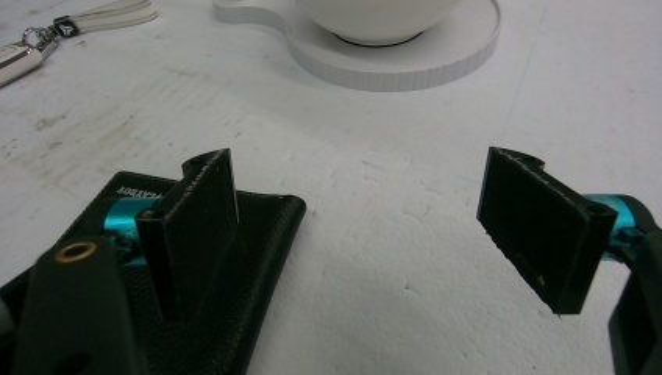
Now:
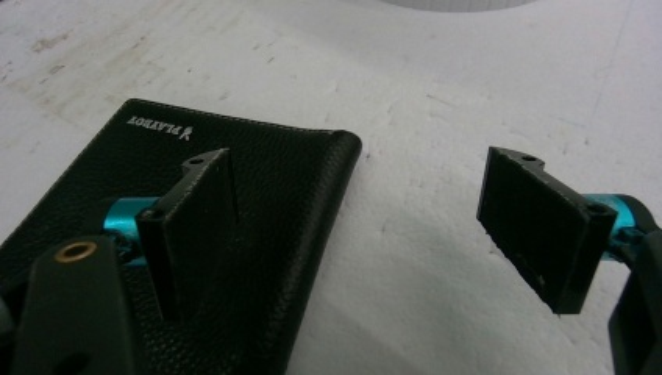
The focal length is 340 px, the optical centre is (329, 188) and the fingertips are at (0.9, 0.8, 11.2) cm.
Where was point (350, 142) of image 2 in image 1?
[296, 205]
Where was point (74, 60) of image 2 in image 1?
[71, 136]
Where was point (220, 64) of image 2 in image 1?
[196, 139]
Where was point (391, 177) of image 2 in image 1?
[331, 230]
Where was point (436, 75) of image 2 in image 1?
[370, 145]
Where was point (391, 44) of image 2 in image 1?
[336, 119]
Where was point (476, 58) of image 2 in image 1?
[403, 130]
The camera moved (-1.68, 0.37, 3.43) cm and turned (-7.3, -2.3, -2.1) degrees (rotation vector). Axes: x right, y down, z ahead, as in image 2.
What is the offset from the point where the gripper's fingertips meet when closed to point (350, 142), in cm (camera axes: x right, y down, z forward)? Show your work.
Same point in image 1: (296, 205)
Lens distortion: small
With the camera's turn undone = (296, 205) rotated by (7.3, 2.3, 2.1) degrees = (310, 161)
Parallax in x = 310 - 350 = -40 px
Pixels from centre = 310 - 329 = -19 px
Depth = (focal length * move right - pixels from centre * move ahead) / parallax = (340 * (-1.68) - (-19) * 3.43) / (-40) = (-571.2 - (-65.17)) / (-40) = -506.03 / (-40) = 12.7 cm
Right of the camera = (x - centre x) * depth / focal length = (350 - 329) * 12.7 / 340 = 0.8 cm
Down from the camera = (y - centre y) * depth / focal length = (142 - 188) * 12.7 / 340 = -1.7 cm
From the fingertips = (right, down, depth) - fingertips = (0.8, -1.7, 12.7) - (0.9, 0.8, 11.2) = (-0.1, -2.5, 1.5) cm
Is that point where the fingertips would close? no
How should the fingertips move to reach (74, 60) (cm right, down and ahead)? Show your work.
Same point in image 1: (71, 136)
Lens distortion: small, but the point shifts too little to triangulate reliably
Estimated depth ~ 19.3 cm
Right of the camera ~ -14.7 cm
Down from the camera ~ -7.4 cm
From the fingertips = (right, down, depth) - fingertips = (-14.7, -7.4, 19.3) - (0.9, 0.8, 11.2) = (-15.6, -8.2, 8.1) cm
Is that point where the fingertips would close? no
